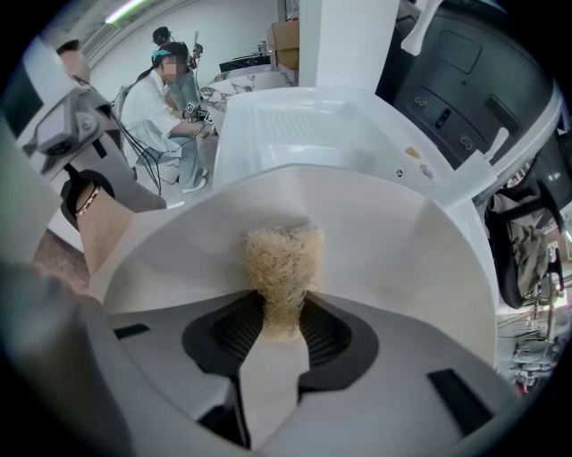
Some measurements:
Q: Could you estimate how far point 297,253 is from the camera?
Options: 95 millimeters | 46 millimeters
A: 95 millimeters
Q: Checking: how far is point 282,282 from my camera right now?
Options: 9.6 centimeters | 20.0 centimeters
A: 9.6 centimeters
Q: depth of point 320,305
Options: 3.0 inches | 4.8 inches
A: 3.0 inches
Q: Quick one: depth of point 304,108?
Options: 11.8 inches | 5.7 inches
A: 11.8 inches
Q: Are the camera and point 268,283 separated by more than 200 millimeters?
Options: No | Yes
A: No
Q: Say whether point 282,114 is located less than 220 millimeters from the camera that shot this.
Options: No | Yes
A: No
